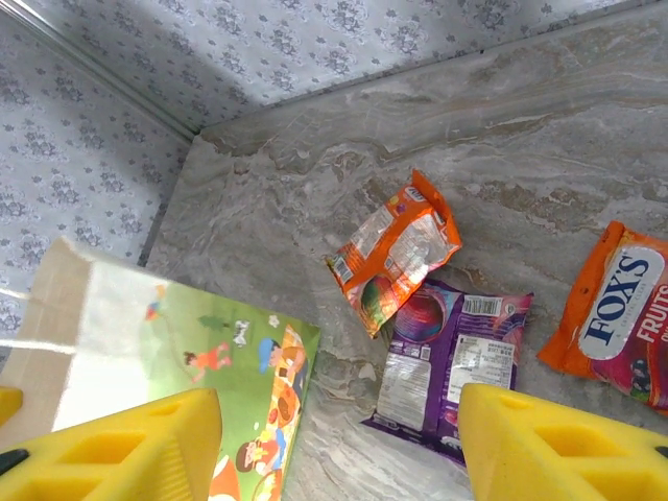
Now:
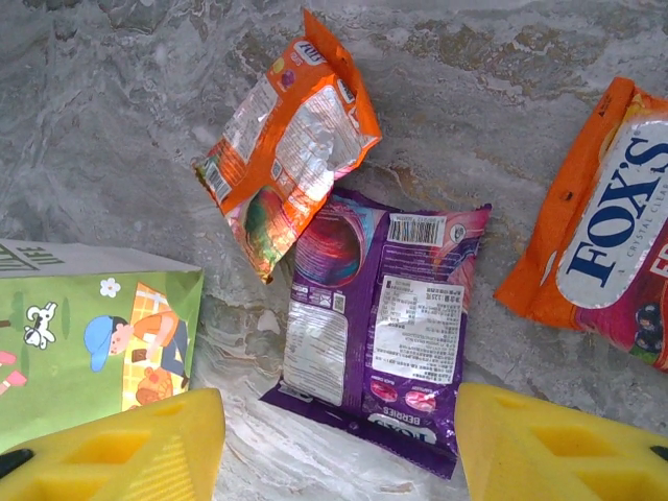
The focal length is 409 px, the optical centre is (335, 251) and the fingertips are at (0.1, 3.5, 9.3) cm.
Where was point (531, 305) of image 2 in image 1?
[562, 361]
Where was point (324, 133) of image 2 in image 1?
[423, 242]
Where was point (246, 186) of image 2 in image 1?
[364, 273]
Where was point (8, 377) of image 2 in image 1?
[224, 358]
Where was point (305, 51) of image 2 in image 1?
[412, 193]
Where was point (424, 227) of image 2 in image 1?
[487, 303]
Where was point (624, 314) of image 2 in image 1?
[623, 365]
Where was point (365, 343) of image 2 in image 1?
[443, 381]
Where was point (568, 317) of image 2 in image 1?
[586, 367]
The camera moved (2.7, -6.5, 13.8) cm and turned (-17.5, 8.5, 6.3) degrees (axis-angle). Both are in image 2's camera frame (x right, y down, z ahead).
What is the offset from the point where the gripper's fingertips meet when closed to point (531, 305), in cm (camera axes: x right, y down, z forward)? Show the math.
In image 1: (562, 361)
Lens distortion: small
Corrected for the turn = (562, 361) rotated by (17.5, -8.5, -6.3) degrees = (487, 211)
Parallax in y = 211 - 305 = -94 px
Pixels from centre = 211 - 251 = -40 px
Depth = (focal length · move down - pixels from centre · move ahead) / parallax = (409 · (-6.5) - (-40) · 13.8) / (-94) = (-2658.5 - (-552)) / (-94) = -2106.5 / (-94) = 22.4 cm
Right of the camera = (x - centre x) · depth / focal length = (531 - 335) · 22.4 / 409 = 10.7 cm
Down from the camera = (y - centre y) · depth / focal length = (305 - 251) · 22.4 / 409 = 3.0 cm
Offset = (right, down, depth) - fingertips = (10.7, 3.0, 22.4) - (0.1, 3.5, 9.3) = (10.6, -0.5, 13.1) cm
Between the fingers? no
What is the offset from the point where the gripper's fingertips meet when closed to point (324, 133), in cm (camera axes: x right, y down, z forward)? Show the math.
In image 1: (423, 242)
Lens distortion: small
Corrected for the turn = (423, 242) rotated by (17.5, -8.5, -6.3) degrees = (355, 107)
Parallax in x = 355 - 324 = 31 px
Pixels from centre = 355 - 335 = 20 px
Depth = (focal length · move right - pixels from centre · move ahead) / parallax = (409 · 2.7 - 20 · 13.8) / 31 = (1104.3 - 276) / 31 = 828.3 / 31 = 26.7 cm
Right of the camera = (x - centre x) · depth / focal length = (324 - 335) · 26.7 / 409 = -0.7 cm
Down from the camera = (y - centre y) · depth / focal length = (133 - 251) · 26.7 / 409 = -7.7 cm
Offset = (right, down, depth) - fingertips = (-0.7, -7.7, 26.7) - (0.1, 3.5, 9.3) = (-0.8, -11.2, 17.4) cm
Between the fingers? no
